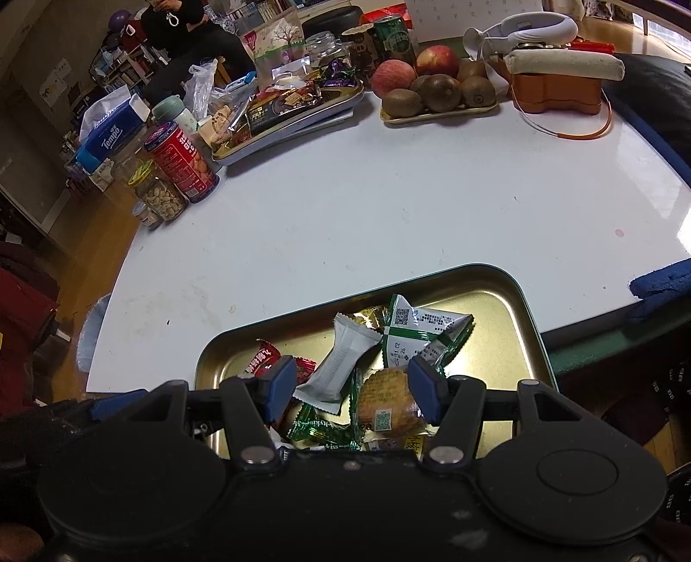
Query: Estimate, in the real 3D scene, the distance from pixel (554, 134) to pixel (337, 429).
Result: They're about 0.437m apart.
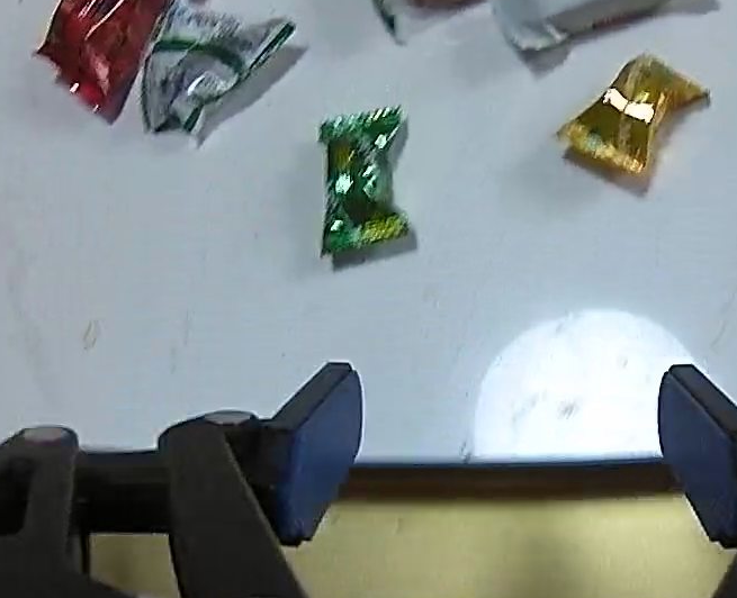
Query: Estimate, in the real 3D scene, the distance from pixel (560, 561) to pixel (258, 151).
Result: They're about 0.202m apart.
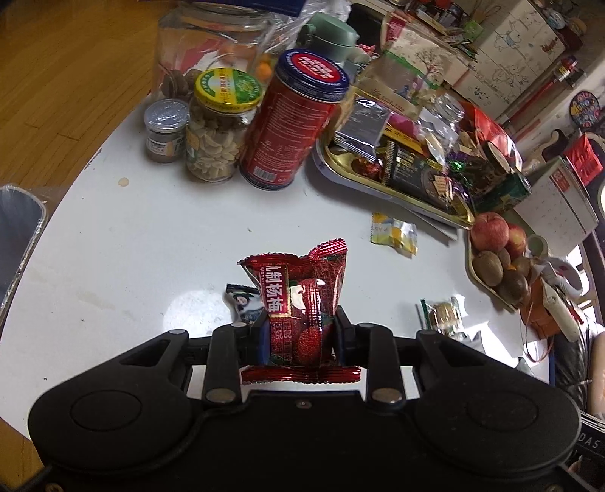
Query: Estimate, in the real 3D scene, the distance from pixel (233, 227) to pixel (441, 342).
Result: They're about 0.255m apart.
